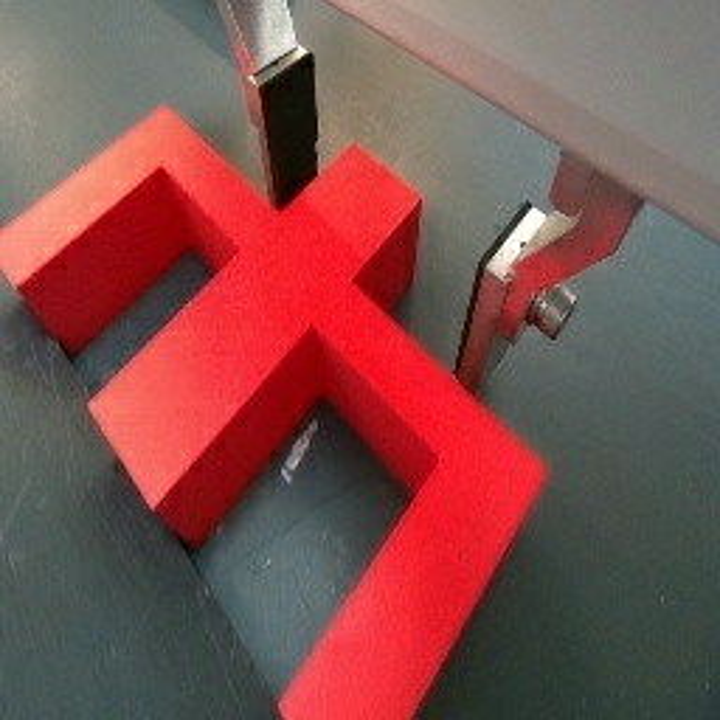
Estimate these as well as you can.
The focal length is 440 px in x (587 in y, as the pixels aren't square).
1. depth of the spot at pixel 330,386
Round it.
approximately 14 centimeters
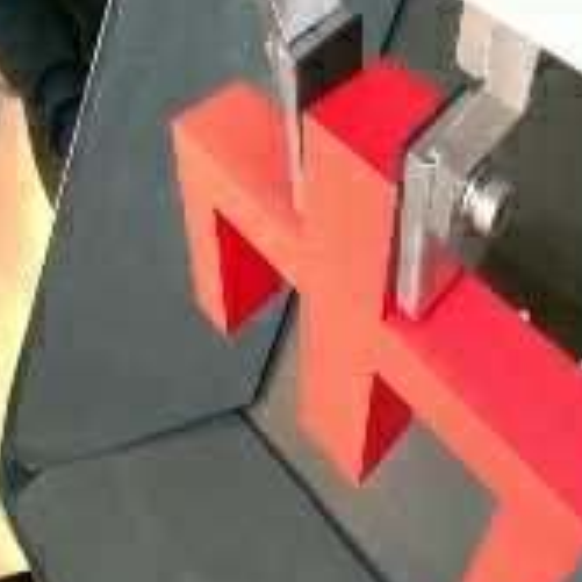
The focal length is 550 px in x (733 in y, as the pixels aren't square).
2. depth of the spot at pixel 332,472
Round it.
approximately 47 centimeters
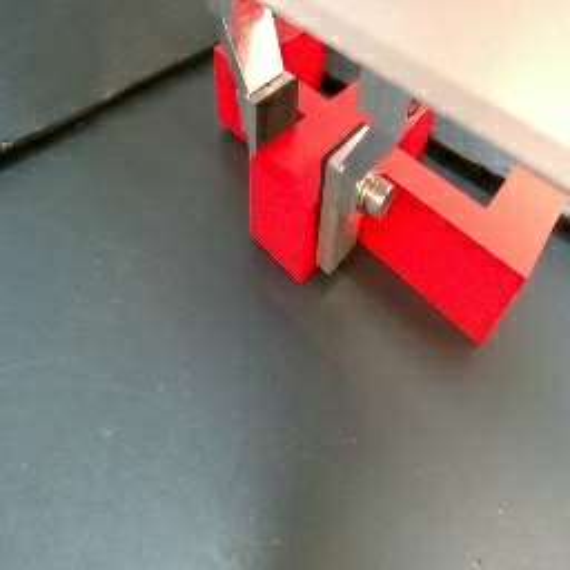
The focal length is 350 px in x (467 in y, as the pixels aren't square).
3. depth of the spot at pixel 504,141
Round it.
approximately 6 centimeters
